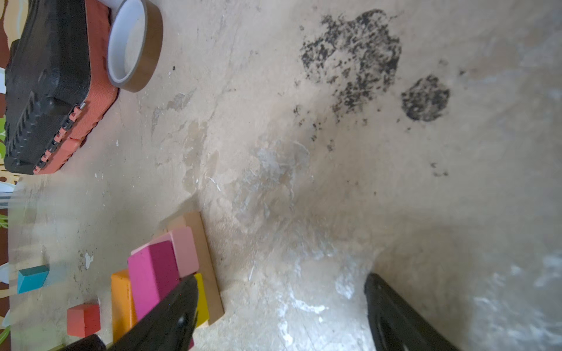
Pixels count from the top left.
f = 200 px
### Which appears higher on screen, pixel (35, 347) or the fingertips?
the fingertips

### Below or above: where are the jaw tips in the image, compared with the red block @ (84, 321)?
above

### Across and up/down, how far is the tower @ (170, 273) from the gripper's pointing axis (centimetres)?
left by 6.9, down by 2.2

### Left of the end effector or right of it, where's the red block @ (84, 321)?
left

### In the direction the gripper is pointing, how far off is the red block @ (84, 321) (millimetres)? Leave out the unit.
79

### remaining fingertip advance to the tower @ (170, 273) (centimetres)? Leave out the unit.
2.5

